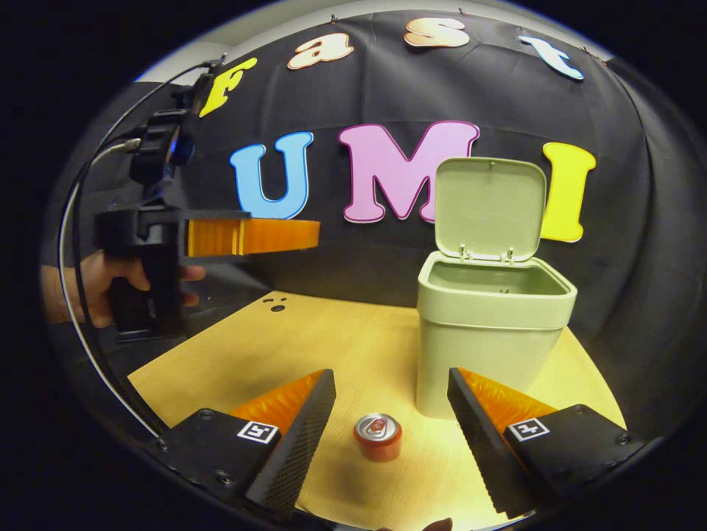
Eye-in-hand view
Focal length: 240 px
Question: Say the depth of the spot at pixel 534,211.
Answer: 11.6 inches

Question: dist the pop can at 378,437 to the open garbage bin at 491,332?
Answer: 7.4 inches

Question: camera to the open garbage bin at 491,332 distance pls
Answer: 8.6 inches

Question: Report the depth value at the pop can at 378,437.
Answer: 7.7 inches

Question: The spot at pixel 522,172 is less than 20 inches from camera, true? Write 1 for yes and 0 for no.
Answer: 1

Question: Estimate depth: the spot at pixel 507,358.
Answer: 8.6 inches

Question: Work out how much farther the spot at pixel 213,303 lies from the camera than the spot at pixel 561,230 does.
Answer: 18.4 inches

Question: Tell me the distance from the camera to the spot at pixel 225,418.
Answer: 2.6 inches

